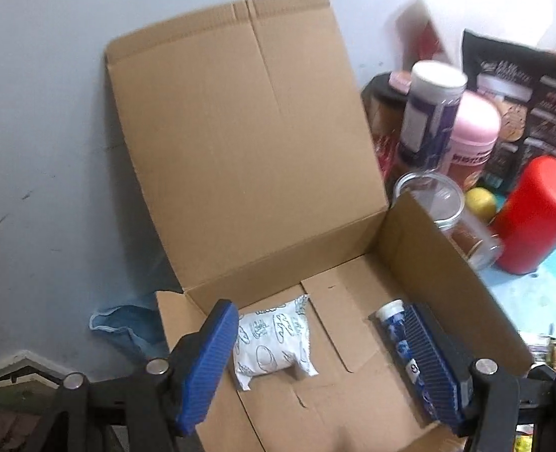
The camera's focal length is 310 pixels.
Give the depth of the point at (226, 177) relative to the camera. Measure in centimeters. about 27.0 cm
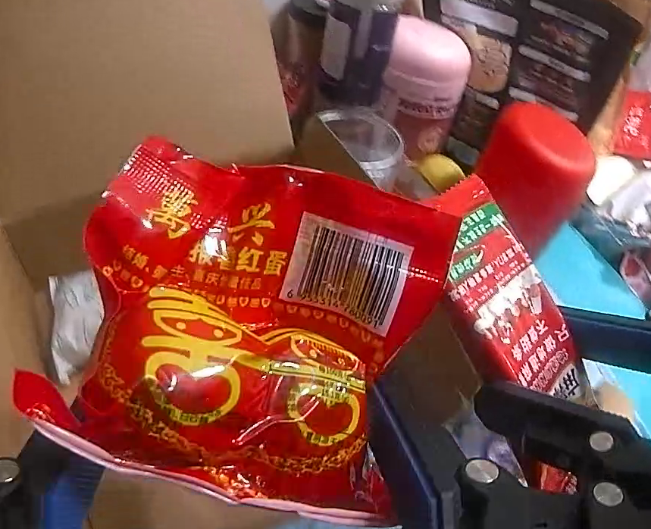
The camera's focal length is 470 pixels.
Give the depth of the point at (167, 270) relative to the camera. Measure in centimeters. about 10.2 cm
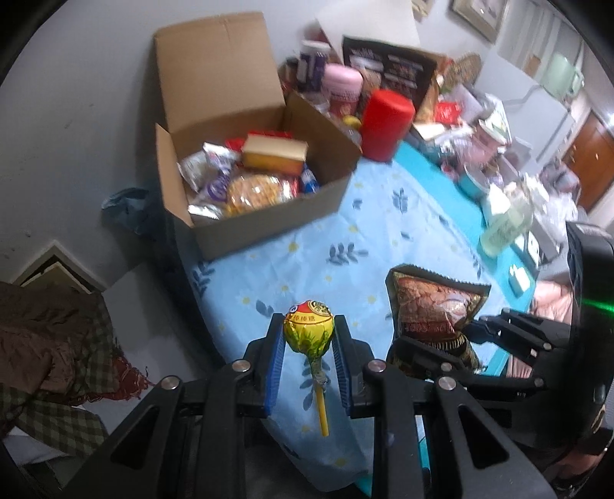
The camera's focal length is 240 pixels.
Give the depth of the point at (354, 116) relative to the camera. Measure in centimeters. about 54.4 cm
